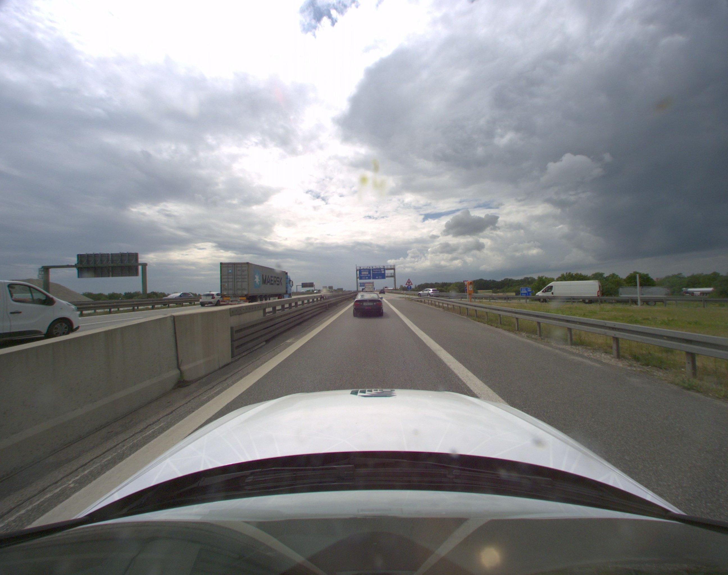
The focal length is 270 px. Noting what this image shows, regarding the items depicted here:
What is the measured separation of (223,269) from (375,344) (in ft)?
64.1

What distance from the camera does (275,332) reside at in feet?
28.2

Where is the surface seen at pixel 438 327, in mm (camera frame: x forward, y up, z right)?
(10384, -1568, 2646)

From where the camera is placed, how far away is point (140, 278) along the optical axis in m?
46.8

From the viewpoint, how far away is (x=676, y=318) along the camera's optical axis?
1178 centimetres

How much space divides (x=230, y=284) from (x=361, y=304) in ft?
45.9

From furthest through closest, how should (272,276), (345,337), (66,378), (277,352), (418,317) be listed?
(272,276) → (418,317) → (345,337) → (277,352) → (66,378)

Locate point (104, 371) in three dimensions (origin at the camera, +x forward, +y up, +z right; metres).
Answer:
(3.22, -1.00, -3.12)

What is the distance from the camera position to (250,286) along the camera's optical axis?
24.0 m

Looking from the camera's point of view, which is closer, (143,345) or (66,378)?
(66,378)

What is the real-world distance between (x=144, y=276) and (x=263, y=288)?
34.6 metres

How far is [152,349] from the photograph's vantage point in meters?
3.92

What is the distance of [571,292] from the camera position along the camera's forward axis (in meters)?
29.0

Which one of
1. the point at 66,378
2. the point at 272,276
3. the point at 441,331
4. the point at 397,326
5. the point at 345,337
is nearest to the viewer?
the point at 66,378

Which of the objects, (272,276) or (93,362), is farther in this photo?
(272,276)

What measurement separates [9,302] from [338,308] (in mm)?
16171

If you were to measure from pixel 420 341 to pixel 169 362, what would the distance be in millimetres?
5722

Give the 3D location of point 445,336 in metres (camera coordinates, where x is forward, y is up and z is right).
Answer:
(8.55, -1.57, 2.41)

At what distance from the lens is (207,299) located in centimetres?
2599

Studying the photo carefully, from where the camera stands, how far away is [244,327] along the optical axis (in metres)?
6.48

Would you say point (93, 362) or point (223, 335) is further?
point (223, 335)

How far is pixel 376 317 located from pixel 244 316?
8412 millimetres

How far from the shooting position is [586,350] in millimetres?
6269
